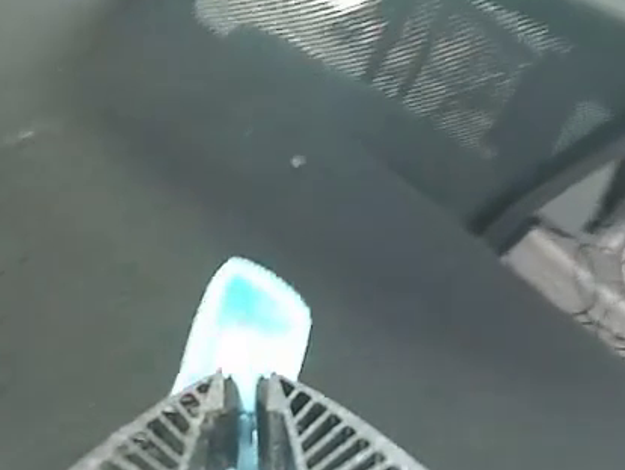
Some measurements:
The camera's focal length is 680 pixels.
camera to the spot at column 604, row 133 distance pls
451 millimetres
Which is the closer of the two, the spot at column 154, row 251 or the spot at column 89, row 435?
the spot at column 89, row 435
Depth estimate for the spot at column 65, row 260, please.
395 millimetres
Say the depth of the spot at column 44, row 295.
379 millimetres
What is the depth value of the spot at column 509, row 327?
462 millimetres
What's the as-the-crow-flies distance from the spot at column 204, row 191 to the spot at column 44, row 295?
126 millimetres
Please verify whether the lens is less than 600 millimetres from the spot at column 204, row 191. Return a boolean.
true
